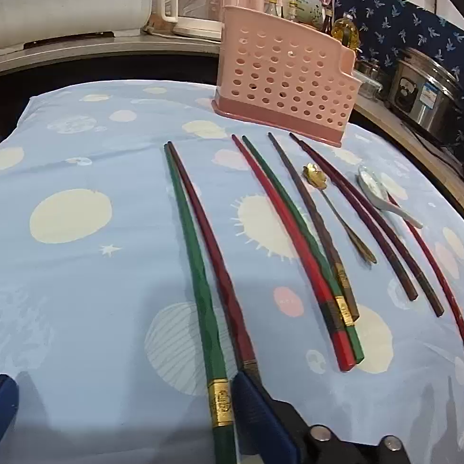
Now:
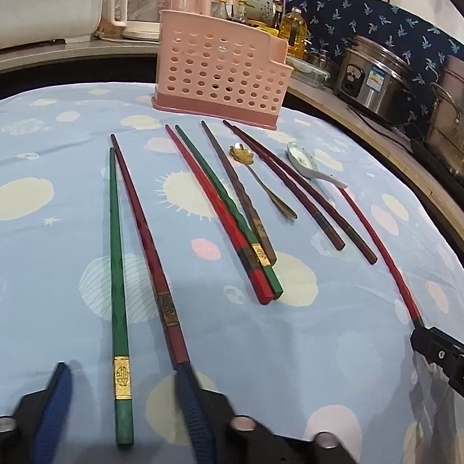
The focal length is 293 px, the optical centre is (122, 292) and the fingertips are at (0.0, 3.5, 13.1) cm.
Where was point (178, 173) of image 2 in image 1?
[253, 197]
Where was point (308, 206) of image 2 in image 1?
[383, 246]
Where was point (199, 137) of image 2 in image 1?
[268, 152]
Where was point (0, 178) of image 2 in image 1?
[46, 187]
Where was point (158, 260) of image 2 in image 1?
[241, 316]
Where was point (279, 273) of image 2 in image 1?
[360, 333]
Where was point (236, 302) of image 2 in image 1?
[318, 371]
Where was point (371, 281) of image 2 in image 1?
[438, 337]
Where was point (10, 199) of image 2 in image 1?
[59, 216]
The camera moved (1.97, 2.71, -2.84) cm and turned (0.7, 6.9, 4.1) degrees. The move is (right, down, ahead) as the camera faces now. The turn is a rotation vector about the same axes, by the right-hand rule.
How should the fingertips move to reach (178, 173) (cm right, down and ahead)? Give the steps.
Same point in image 1: (253, 197)
Lens distortion: too large to triangulate
Depth by eye ≈ 22.9 cm
Right of the camera ≈ 4.7 cm
Down from the camera ≈ -10.0 cm
Offset = (right, down, depth) - fingertips = (4.7, -10.0, 22.9) - (0.0, 3.5, 13.1) = (4.7, -13.5, 9.8) cm
Is that point where the fingertips would close? no
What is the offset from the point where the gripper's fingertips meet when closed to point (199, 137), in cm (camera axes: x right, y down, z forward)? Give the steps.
Same point in image 1: (268, 152)
Lens distortion: too large to triangulate
Depth by eye ≈ 28.1 cm
Right of the camera ≈ 8.4 cm
Down from the camera ≈ -17.0 cm
Offset = (right, down, depth) - fingertips = (8.4, -17.0, 28.1) - (0.0, 3.5, 13.1) = (8.4, -20.5, 15.0) cm
Is that point where the fingertips would close? no
